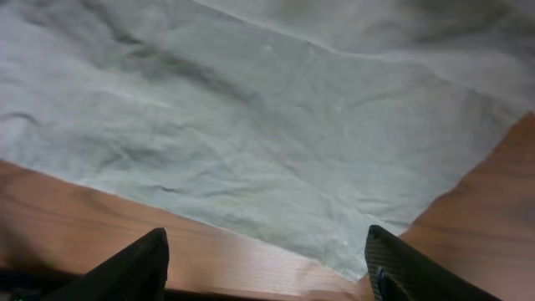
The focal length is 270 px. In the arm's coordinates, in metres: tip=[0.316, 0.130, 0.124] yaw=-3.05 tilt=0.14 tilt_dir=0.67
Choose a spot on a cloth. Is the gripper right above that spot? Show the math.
Cloth: pixel (282, 118)
Where the gripper would land: (287, 110)
Gap right in the image: about -0.004 m
Gap up in the image: about -0.007 m
Image right, in the arm's axes = (cos(yaw), sin(yaw)) = (cos(-3.05), sin(-3.05)) = (-0.996, -0.091)
Image up, in the arm's axes = (-sin(yaw), cos(yaw)) = (0.091, -0.996)
Move = gap right * image right + gap up * image up = -0.004 * (-0.996, -0.091) + (-0.007) * (0.091, -0.996) = (0.003, 0.007) m
Goal = tip + move = (0.316, 0.130) + (0.003, 0.007) = (0.319, 0.137) m
Length of the move = sqrt(0.003^2 + 0.007^2) = 0.008 m
Lined up (within 0.02 m)? 0.008 < 0.02, so yes
